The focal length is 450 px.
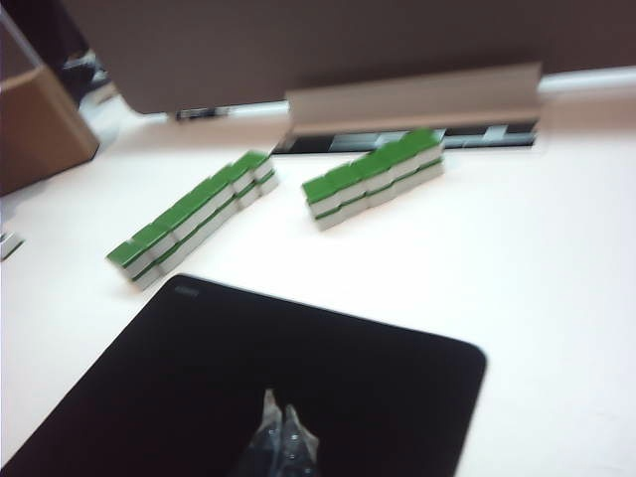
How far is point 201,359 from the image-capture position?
1.408 ft

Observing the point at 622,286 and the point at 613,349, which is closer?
the point at 613,349

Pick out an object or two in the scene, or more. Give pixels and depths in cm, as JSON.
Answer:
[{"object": "brown box", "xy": [39, 129], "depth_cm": 85.2}, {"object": "black mat", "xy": [298, 379], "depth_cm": 37.9}]

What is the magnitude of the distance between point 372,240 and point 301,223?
0.340 ft

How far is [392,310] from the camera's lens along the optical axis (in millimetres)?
408

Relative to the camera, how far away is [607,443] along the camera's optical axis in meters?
0.280

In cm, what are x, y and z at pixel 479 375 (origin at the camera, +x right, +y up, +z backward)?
(11.5, -10.2, -33.5)

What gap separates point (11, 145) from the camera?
2.810 feet

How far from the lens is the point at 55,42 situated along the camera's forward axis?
48.55 inches

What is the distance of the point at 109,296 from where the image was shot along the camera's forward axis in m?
0.553

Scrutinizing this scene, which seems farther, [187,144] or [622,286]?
[187,144]

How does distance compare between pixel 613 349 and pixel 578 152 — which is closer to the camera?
pixel 613 349

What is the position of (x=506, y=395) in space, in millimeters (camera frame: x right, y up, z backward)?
(129, -112, -322)

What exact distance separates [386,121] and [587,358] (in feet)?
1.473

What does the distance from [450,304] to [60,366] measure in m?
0.411

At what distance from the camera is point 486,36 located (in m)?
0.577

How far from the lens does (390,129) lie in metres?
0.658

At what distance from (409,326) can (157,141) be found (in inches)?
27.18
